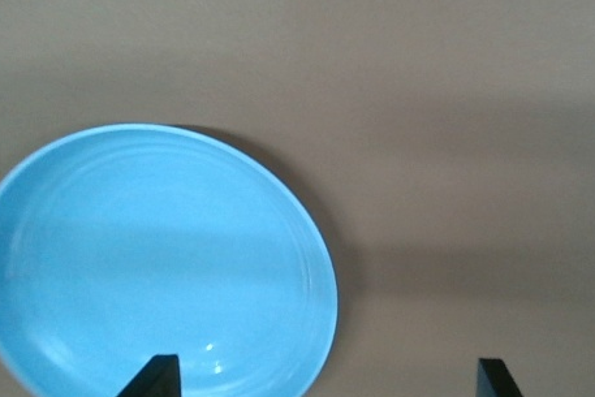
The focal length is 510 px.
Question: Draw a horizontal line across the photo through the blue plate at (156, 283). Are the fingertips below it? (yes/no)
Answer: Yes

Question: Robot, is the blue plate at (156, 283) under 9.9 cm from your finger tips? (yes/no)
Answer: No

